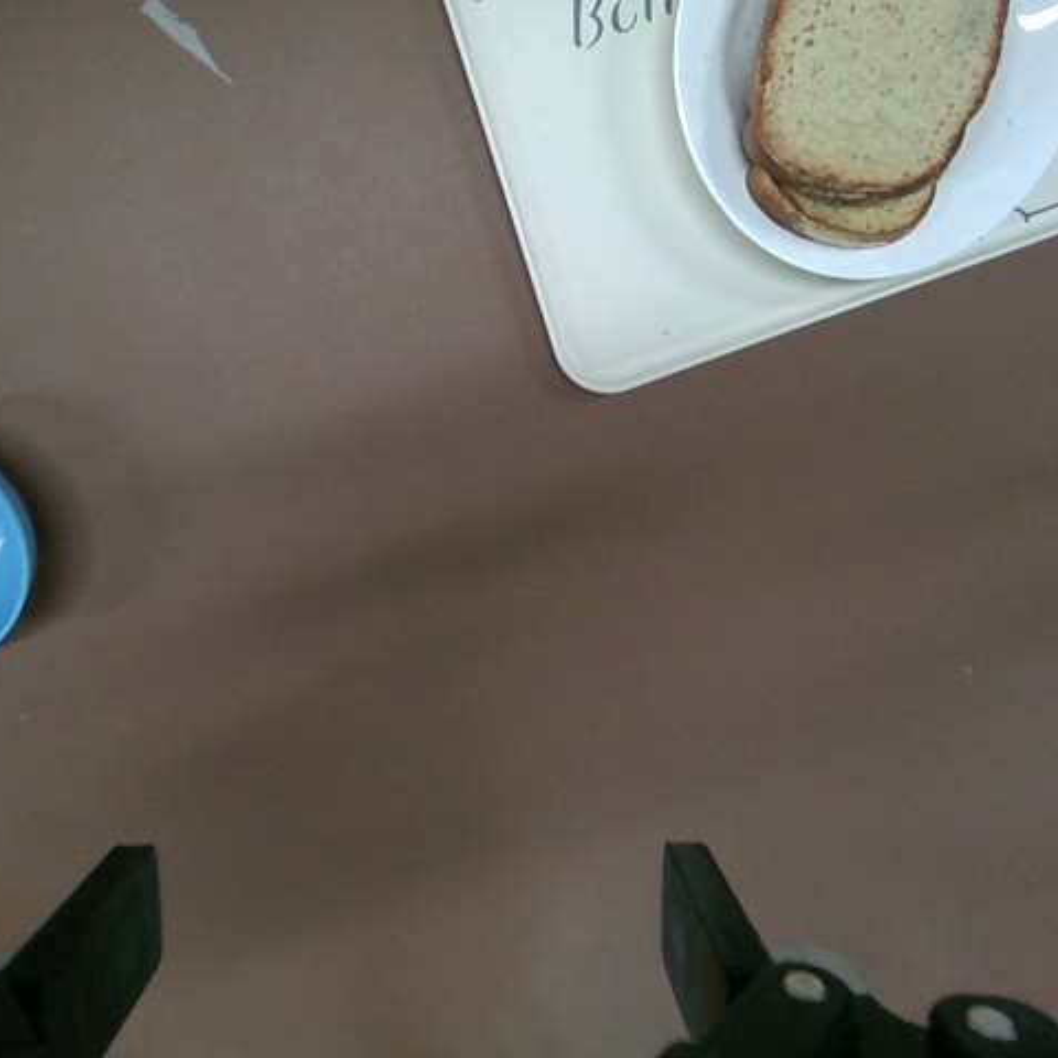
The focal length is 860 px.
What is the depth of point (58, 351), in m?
0.47
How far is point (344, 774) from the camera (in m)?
0.55
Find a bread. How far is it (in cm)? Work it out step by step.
Pixel: (869, 89)
Opposite edges: (752, 99), (984, 99)
Span in pixels = 984 - 752 = 232 px
True span ≈ 10.7 cm
Distance = focal length · true span / span in pixels = 860 · 10.7 / 232 = 39.7 cm
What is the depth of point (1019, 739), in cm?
57.6
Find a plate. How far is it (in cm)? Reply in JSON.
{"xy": [1017, 131], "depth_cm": 46.4}
